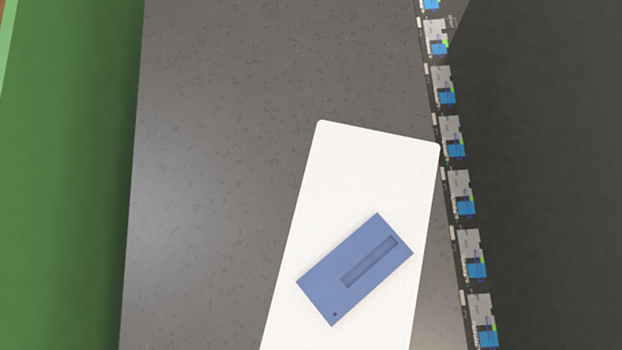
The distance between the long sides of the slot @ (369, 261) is 1.8 centimetres.
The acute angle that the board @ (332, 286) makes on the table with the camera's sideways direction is 39°.
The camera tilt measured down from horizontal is 73°.
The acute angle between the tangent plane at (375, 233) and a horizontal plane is 0°.
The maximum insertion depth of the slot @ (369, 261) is 0.8 centimetres.
